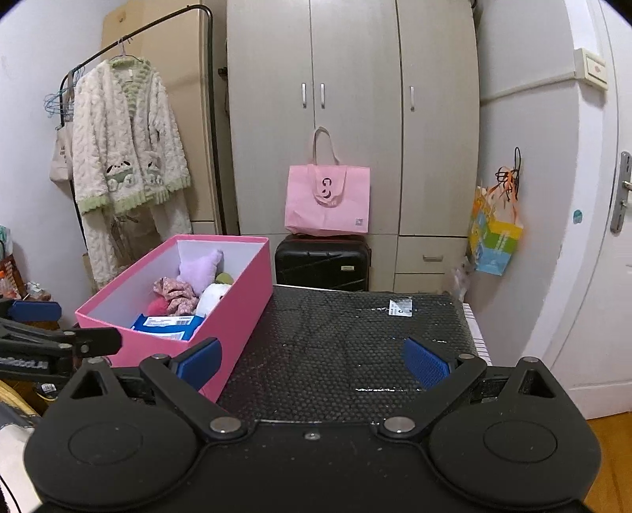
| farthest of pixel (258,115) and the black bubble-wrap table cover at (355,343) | Pixel (258,115). |
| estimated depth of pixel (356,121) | 1030 mm. |
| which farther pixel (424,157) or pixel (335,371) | Pixel (424,157). |
